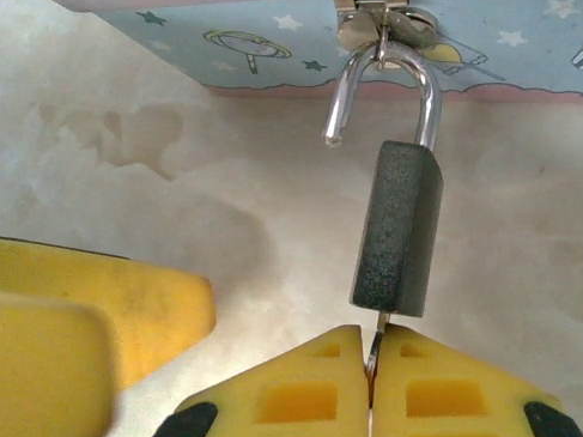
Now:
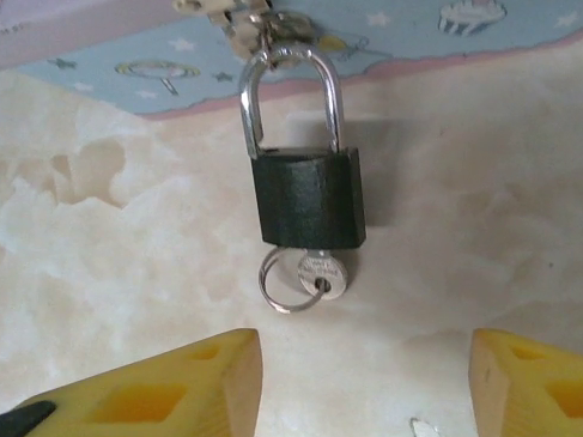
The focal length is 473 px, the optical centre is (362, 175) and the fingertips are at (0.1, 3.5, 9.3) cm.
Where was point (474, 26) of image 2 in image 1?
out of view
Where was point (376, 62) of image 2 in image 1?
[482, 83]
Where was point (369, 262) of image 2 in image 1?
[436, 291]
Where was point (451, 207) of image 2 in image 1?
[541, 252]
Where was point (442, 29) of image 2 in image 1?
[574, 63]
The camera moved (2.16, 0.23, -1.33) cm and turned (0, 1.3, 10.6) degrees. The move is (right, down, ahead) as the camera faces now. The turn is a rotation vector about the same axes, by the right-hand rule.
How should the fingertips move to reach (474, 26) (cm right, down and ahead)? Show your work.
Match in image 1: out of view, so can't triangulate
Estimated depth ≈ 12.5 cm
Right of the camera = (x - centre x) · depth / focal length = (474 - 362) · 12.5 / 473 = 3.0 cm
Down from the camera = (y - centre y) · depth / focal length = (26 - 175) · 12.5 / 473 = -3.9 cm
Offset = (right, down, depth) - fingertips = (3.0, -3.9, 12.5) - (0.1, 3.5, 9.3) = (2.9, -7.4, 3.2) cm
Between the fingers? no
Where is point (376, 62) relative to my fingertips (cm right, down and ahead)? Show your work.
Match in image 1: (482, 83)
Lens distortion: small
Without the rotation = (482, 83) rotated by (0, -1.3, -10.6) degrees = (452, 64)
Shift in x = 452 - 376 = 76 px
Pixels from centre = 452 - 362 = 90 px
Depth = (focal length · move right - pixels from centre · move ahead) / shift = (473 · 2.16 - 90 · (-1.33)) / 76 = (1021.68 - (-119.7)) / 76 = 1141.38 / 76 = 15.0 cm
Right of the camera = (x - centre x) · depth / focal length = (376 - 362) · 15.0 / 473 = 0.4 cm
Down from the camera = (y - centre y) · depth / focal length = (62 - 175) · 15.0 / 473 = -3.6 cm
Offset = (right, down, depth) - fingertips = (0.4, -3.6, 15.0) - (0.1, 3.5, 9.3) = (0.3, -7.1, 5.7) cm
Between the fingers? no
